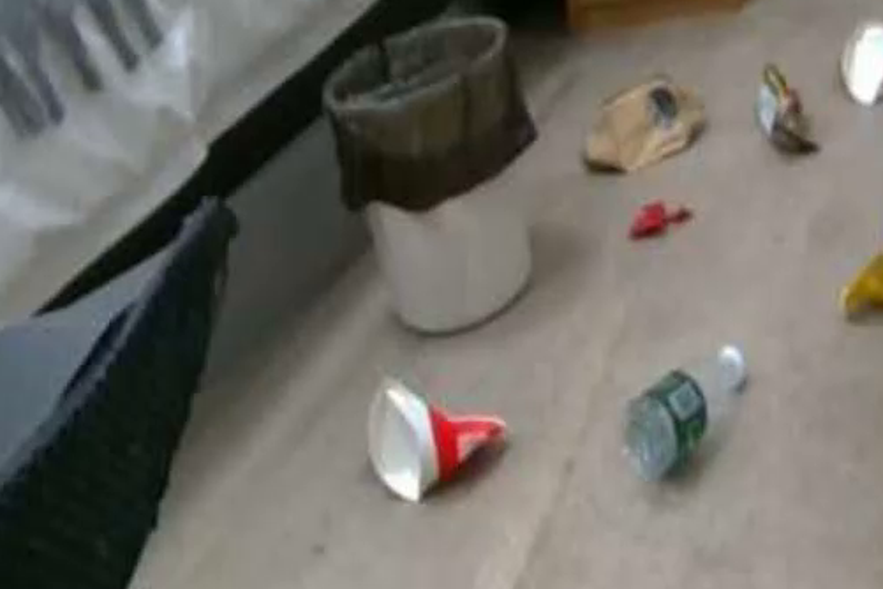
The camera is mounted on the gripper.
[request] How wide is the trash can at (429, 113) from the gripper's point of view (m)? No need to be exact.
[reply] 0.22 meters
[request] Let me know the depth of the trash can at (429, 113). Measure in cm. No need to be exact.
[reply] 103 centimeters
